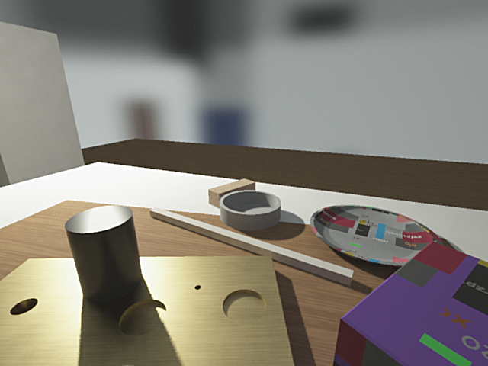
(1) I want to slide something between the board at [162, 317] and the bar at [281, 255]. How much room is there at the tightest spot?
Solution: 0.013m.
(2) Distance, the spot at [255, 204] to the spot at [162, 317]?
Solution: 0.217m.
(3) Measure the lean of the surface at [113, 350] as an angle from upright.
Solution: 90 degrees.
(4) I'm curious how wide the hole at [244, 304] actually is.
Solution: 0.030m.
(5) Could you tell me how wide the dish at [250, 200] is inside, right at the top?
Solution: 0.073m.
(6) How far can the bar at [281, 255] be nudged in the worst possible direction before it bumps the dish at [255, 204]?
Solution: 0.020m.
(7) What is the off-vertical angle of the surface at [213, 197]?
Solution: 0 degrees.
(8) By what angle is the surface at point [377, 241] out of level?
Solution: 0 degrees.
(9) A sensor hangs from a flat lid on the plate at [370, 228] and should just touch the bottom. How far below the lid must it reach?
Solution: 0.009m.
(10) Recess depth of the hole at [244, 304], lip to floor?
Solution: 0.003m.
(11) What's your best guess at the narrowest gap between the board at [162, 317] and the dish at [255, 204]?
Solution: 0.069m.
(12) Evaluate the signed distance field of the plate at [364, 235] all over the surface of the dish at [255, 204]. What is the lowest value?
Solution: 0.038m.
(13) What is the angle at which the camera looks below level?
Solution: 19 degrees.
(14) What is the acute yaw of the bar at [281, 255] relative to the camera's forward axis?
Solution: 58 degrees.
